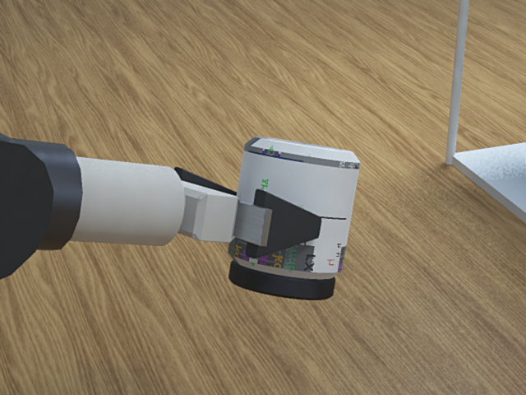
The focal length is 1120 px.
The range from the camera to the jar at 309,190 is 74 centimeters.
The image puts the spot at pixel 481,44 at a depth of 197 centimeters.
From where the picture was taken, the spot at pixel 16,18 is about 208 centimeters away.
Looking at the spot at pixel 525,2 and the spot at pixel 290,265, the one further back is the spot at pixel 525,2.
Going straight from the jar at 309,190 to the spot at pixel 290,265 covers 5 centimeters.
The vector from the spot at pixel 184,203 to the spot at pixel 525,2 has a length of 166 centimeters.
